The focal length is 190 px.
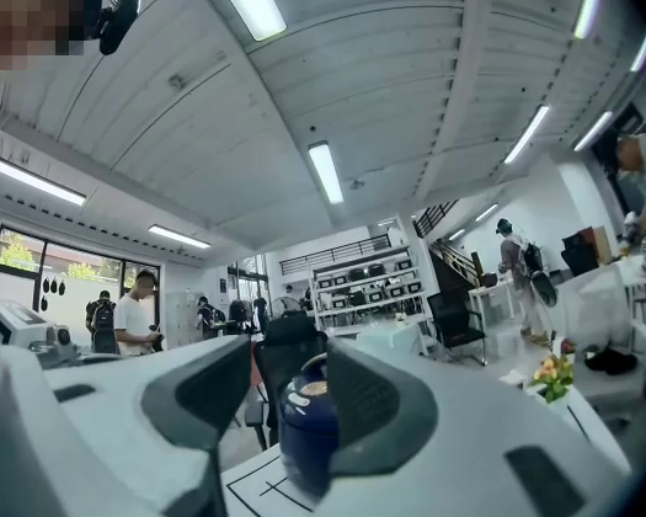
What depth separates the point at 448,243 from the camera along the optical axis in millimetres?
6205

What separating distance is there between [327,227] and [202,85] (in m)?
3.346

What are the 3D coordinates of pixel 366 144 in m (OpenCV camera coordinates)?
(0.572, -1.386, 2.084)

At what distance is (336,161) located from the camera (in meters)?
2.274

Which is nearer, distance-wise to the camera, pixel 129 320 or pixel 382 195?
pixel 129 320

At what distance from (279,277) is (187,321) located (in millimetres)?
2673

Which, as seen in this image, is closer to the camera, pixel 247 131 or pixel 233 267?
pixel 247 131

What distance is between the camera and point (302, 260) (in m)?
5.449

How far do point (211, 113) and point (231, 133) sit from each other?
0.296 meters

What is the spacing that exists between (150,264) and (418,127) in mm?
5631

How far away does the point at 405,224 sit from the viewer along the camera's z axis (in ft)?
11.995

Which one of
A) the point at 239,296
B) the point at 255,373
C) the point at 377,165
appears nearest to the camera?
the point at 255,373

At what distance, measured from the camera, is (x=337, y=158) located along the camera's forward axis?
221.0 centimetres

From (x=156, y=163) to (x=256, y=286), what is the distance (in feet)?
12.933

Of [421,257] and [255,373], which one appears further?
[421,257]

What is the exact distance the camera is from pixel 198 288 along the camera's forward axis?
13.529ft

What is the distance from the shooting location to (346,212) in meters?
3.771

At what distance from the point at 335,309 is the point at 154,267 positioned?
4224mm

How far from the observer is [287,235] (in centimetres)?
415.3

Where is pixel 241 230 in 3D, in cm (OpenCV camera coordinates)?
(-161.9, -55.5, 345.6)

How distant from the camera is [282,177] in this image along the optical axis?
2.309 metres

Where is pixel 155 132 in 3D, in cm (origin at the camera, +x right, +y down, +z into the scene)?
(-150.0, -118.4, 106.6)

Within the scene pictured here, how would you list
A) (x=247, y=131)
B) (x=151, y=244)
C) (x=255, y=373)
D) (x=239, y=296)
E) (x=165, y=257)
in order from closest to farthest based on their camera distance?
(x=247, y=131), (x=255, y=373), (x=151, y=244), (x=165, y=257), (x=239, y=296)
